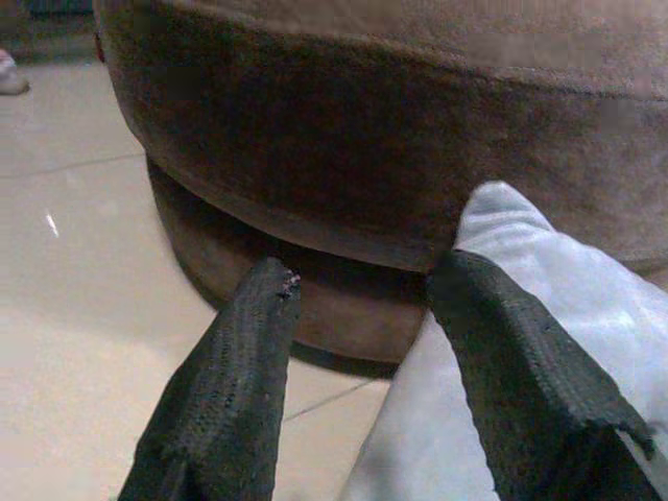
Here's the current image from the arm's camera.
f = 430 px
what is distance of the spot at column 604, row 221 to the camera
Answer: 28.5 cm.
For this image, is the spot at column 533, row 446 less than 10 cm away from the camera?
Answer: Yes.
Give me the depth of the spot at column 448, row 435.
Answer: 20.7 cm.
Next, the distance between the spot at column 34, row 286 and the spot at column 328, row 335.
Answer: 40.8 cm.
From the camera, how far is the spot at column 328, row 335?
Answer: 42.3 cm.
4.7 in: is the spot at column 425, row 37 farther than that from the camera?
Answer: Yes.
